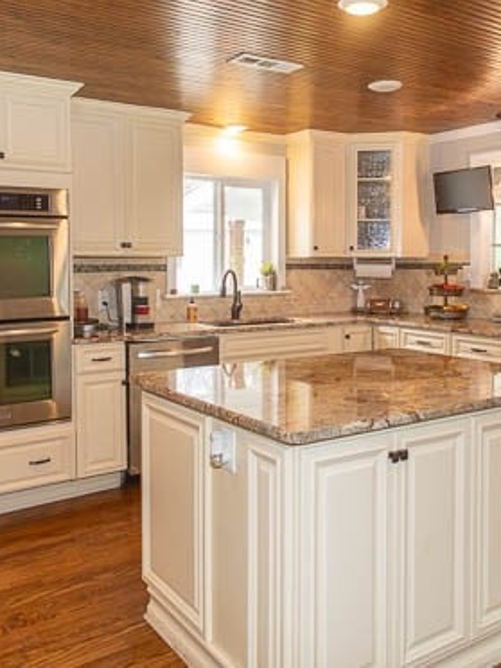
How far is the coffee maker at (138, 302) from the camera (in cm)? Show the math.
Opposite edges: (135, 275), (135, 330)
Actual size ≈ 35.8 cm
Apparent size = 330 − 275 = 55 px
Focal length ≈ 690 px
Distance = focal length × actual size / apparent size = 690 × 35.8 / 55 = 449.1 cm
